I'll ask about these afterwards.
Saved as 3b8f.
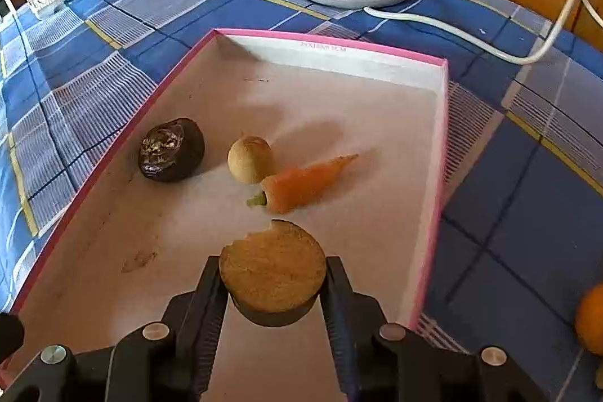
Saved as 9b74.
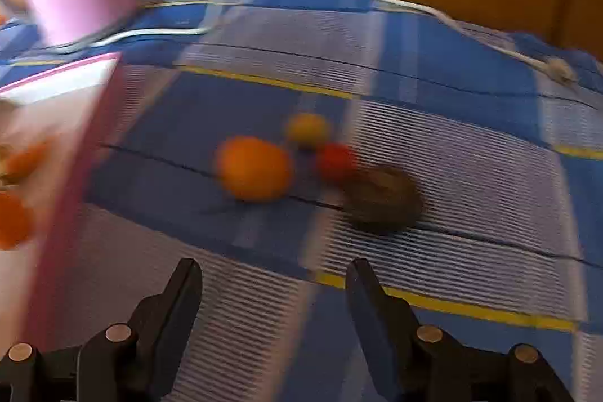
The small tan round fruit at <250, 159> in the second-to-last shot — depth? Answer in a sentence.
It's about 18.7 centimeters away.
